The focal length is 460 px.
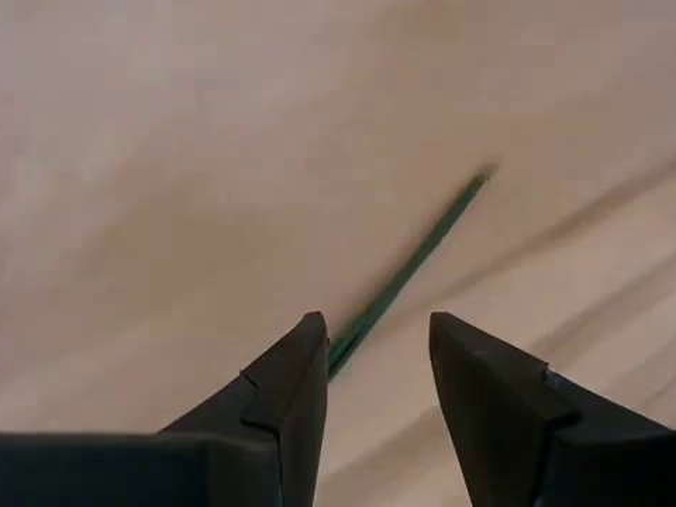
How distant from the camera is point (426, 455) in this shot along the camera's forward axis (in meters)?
0.20

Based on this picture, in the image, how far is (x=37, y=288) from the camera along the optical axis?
143 millimetres

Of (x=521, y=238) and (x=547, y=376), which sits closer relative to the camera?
(x=547, y=376)

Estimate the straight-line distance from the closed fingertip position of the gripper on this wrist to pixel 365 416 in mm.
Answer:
94

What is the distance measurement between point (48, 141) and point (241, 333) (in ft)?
0.29

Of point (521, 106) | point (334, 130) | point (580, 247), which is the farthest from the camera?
point (580, 247)

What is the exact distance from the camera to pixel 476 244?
0.20 m

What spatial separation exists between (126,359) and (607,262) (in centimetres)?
21.9

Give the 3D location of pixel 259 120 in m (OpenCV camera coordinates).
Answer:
(-0.027, -0.046, 0.158)

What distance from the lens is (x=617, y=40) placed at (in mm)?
206

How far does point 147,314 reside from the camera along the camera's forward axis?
15.5 cm

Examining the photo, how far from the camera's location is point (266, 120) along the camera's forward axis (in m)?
0.16

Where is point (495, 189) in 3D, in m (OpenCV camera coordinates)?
(0.067, -0.027, 0.195)

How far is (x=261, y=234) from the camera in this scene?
0.539 ft

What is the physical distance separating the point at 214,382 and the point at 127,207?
69mm

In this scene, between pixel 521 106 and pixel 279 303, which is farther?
pixel 521 106

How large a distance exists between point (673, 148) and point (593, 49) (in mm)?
71

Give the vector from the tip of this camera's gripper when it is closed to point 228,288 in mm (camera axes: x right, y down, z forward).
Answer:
(-48, -8, 54)

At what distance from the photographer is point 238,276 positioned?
164 mm

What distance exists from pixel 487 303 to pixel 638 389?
117 millimetres

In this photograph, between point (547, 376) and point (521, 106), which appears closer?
point (547, 376)

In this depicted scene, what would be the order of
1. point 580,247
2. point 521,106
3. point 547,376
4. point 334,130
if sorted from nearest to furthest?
point 547,376 → point 334,130 → point 521,106 → point 580,247

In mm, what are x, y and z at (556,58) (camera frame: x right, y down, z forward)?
(94, -84, 196)

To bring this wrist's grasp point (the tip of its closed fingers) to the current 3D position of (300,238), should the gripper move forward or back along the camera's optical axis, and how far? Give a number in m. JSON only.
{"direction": "forward", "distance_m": 0.060}

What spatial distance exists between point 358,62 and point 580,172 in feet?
0.38

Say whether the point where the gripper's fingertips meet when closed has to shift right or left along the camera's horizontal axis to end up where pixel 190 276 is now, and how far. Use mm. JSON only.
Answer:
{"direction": "left", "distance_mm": 60}

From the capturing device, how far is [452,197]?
0.619 feet
